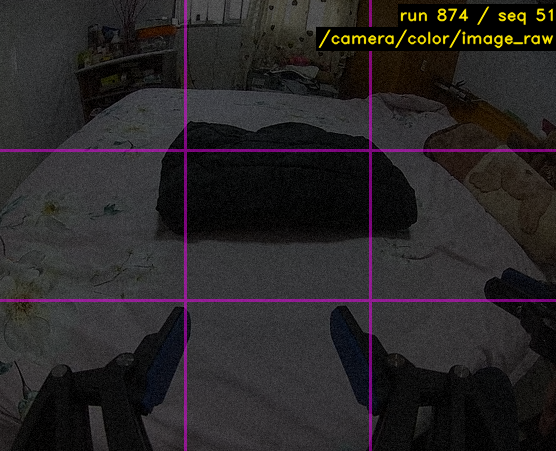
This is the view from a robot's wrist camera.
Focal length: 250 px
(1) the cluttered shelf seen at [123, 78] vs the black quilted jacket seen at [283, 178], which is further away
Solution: The cluttered shelf.
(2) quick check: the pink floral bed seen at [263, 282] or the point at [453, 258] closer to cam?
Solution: The pink floral bed seen at [263, 282].
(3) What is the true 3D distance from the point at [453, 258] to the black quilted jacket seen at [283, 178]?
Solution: 16.2 in.
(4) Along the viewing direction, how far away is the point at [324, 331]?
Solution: 11.3 in.
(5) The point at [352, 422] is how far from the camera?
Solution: 7.9 in.
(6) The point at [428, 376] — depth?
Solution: 2.5 in.
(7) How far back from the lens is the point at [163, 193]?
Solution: 13.5 in.
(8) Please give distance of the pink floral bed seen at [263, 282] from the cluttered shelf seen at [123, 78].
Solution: 73.4 in.
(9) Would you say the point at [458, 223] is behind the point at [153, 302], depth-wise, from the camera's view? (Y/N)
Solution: Y.
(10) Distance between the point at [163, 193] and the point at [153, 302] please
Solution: 6.5 in.
